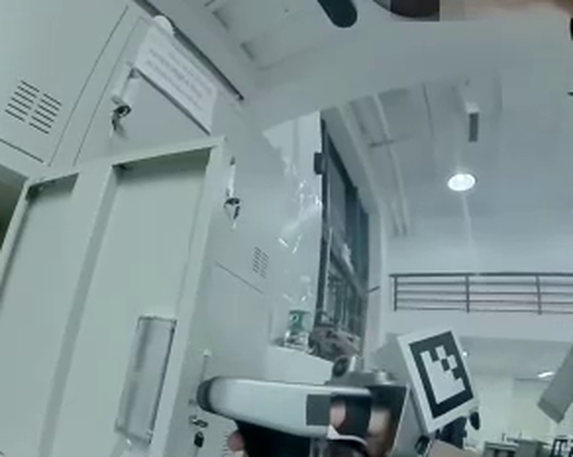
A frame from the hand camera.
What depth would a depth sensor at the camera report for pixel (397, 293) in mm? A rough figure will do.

6183 millimeters

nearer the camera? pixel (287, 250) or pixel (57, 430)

pixel (57, 430)

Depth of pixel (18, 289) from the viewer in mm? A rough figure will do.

221 millimeters

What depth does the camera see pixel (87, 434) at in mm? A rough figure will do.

147 millimeters

